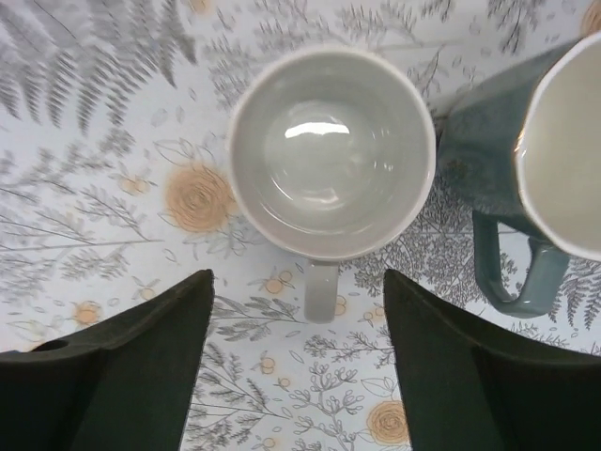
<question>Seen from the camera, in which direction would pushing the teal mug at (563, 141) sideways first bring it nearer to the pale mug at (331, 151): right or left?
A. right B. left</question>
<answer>B.</answer>
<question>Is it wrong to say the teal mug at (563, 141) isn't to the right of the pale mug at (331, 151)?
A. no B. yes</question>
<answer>B.</answer>
